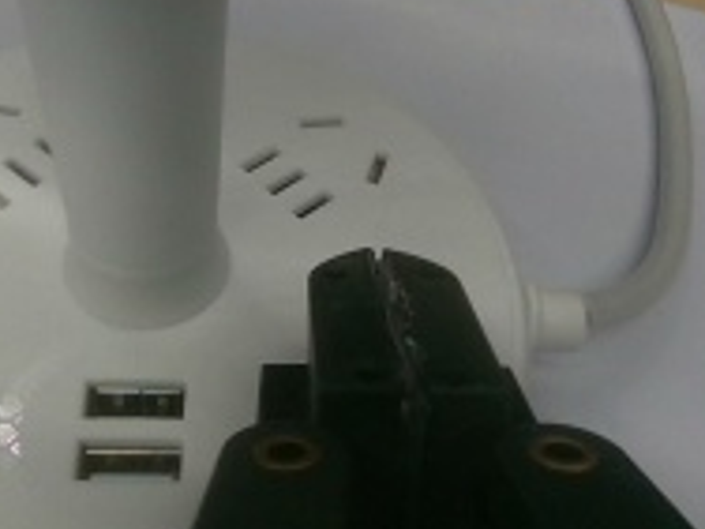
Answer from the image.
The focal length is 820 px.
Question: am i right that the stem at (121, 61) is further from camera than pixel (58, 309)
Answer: no

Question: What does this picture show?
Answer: It shows a close view of a white power strip with USB ports, an upright column and a cable, with a black gripper in front of it.

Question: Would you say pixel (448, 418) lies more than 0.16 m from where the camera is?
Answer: no

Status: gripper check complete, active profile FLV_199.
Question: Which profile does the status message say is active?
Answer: FLV_199

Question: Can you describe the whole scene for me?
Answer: A white, rounded power strip with socket slots and two USB ports sits on a pale surface, with a thick upright column rising from it. A light grey cable leaves its right side and curves upward. The dark gripper of the camera's own device reaches in from the bottom of the view.

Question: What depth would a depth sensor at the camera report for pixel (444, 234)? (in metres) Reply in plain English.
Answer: Seen from the camera, pixel (444, 234) lies at a depth of 0.134 m.

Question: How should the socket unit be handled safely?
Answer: Keep metal and liquids away from its slots.

